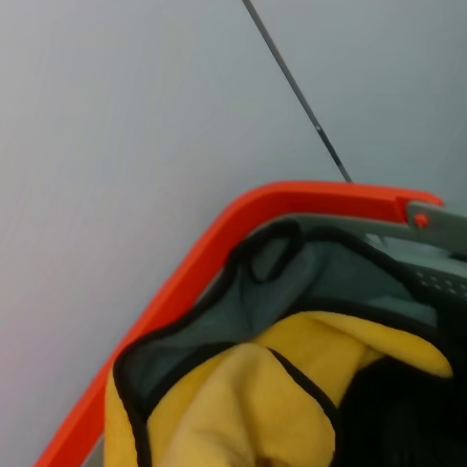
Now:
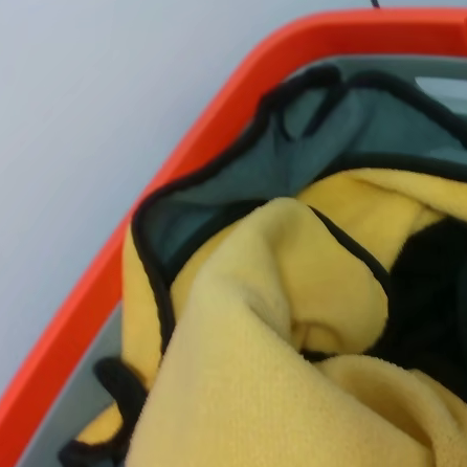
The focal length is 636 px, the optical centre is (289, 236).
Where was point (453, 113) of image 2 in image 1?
[396, 261]
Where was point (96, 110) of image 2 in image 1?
[90, 256]
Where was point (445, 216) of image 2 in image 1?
[386, 355]
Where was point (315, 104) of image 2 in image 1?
[280, 249]
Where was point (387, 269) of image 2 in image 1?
[336, 404]
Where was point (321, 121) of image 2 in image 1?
[283, 268]
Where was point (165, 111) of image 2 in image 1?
[150, 253]
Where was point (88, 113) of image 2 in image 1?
[82, 259]
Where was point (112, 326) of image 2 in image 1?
[96, 455]
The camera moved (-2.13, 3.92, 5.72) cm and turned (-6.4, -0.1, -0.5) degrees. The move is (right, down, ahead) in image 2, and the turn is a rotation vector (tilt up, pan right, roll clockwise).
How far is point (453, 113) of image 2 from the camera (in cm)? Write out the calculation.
Match in image 1: (396, 261)
Lens distortion: small
Without the rotation = (396, 261) rotated by (6.4, 0.1, 0.5) degrees = (397, 191)
Disparity in y = 191 - 113 = 78 px
Pixels from centre = 191 - 236 = -45 px
Depth = (focal length * move down - pixels from centre * move ahead) / disparity = (636 * 3.92 - (-45) * 5.72) / 78 = (2493.12 - (-257.4)) / 78 = 2750.52 / 78 = 35.3 cm
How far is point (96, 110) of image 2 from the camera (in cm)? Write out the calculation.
Match in image 1: (90, 256)
Lens distortion: small
Without the rotation = (90, 256) rotated by (6.4, 0.1, 0.5) degrees = (91, 183)
Disparity in y = 183 - 110 = 73 px
Pixels from centre = 183 - 236 = -53 px
Depth = (focal length * move down - pixels from centre * move ahead) / disparity = (636 * 3.92 - (-53) * 5.72) / 73 = (2493.12 - (-303.16)) / 73 = 2796.28 / 73 = 38.3 cm
